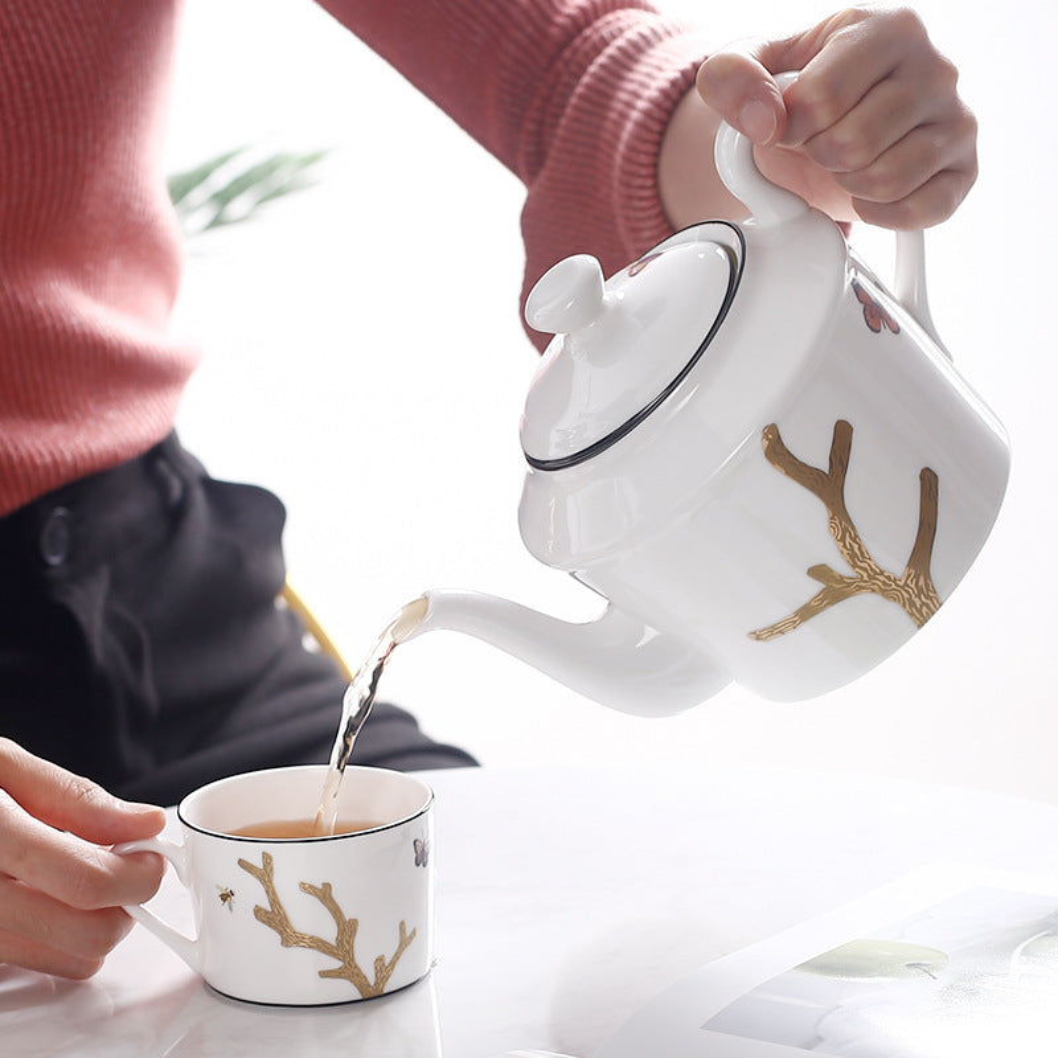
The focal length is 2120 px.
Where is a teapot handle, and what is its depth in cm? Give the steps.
Pixel: (794, 205)
Opposite edges: (714, 144), (950, 353)
Size in pixels = sqrt((950 - 714)^2 + (353 - 144)^2) = 315 px
Actual size: about 9.8 cm
Distance from the camera = focal length * actual size / size in pixels = 2120 * 9.8 / 315 = 66.0 cm
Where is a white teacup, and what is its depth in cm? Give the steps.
Pixel: (303, 888)
Opposite edges: (126, 909), (433, 885)
Size in pixels = sqrt((433 - 126)^2 + (909 - 885)^2) = 308 px
Actual size: about 9.2 cm
Distance from the camera = focal length * actual size / size in pixels = 2120 * 9.2 / 308 = 63.3 cm
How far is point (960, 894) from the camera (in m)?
0.685
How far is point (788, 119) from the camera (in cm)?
66.5
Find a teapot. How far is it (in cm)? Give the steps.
Pixel: (741, 462)
Opposite edges: (586, 696), (911, 232)
Size in pixels = sqrt((911 - 586)^2 + (696 - 232)^2) = 566 px
Actual size: about 17.0 cm
Distance from the camera = focal length * actual size / size in pixels = 2120 * 17.0 / 566 = 63.7 cm
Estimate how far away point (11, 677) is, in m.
0.854
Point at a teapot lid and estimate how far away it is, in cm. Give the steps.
Pixel: (622, 340)
Opposite edges: (524, 451), (730, 224)
Size in pixels = sqrt((730 - 524)^2 + (451 - 224)^2) = 307 px
Actual size: about 9.2 cm
Distance from the camera = focal length * actual size / size in pixels = 2120 * 9.2 / 307 = 63.5 cm
